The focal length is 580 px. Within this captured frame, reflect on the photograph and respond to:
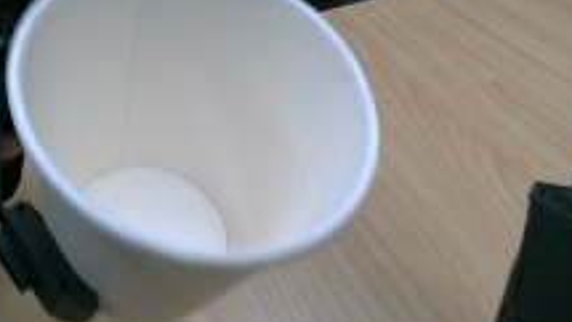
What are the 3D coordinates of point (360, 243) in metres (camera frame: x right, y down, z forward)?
(0.040, 0.046, 0.331)

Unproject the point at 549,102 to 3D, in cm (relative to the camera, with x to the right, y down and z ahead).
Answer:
(18.0, -4.1, 43.4)

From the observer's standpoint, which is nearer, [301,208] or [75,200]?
[75,200]

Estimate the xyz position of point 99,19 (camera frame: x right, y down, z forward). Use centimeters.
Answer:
(-5.1, -3.9, 15.4)

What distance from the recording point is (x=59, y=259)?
160 mm

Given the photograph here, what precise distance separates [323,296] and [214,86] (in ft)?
0.510

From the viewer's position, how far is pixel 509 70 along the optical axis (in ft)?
1.526

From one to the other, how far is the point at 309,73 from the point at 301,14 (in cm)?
1.6

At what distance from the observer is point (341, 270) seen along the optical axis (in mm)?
317

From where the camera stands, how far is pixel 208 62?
18.0 centimetres

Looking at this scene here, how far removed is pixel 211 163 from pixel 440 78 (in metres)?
0.298

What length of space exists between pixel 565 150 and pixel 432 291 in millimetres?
150

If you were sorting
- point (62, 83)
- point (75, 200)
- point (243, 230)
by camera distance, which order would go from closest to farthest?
1. point (75, 200)
2. point (62, 83)
3. point (243, 230)

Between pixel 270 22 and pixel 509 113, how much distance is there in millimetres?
300

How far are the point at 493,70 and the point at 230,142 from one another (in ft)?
1.074

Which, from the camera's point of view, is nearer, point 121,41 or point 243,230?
point 121,41

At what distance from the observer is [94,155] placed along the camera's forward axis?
7.43 inches

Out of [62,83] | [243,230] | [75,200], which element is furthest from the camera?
[243,230]

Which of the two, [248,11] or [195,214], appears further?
[195,214]

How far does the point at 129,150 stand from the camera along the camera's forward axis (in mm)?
198

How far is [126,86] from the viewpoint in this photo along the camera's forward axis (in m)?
0.179

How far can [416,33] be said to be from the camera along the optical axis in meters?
0.515

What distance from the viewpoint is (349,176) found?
5.84 inches
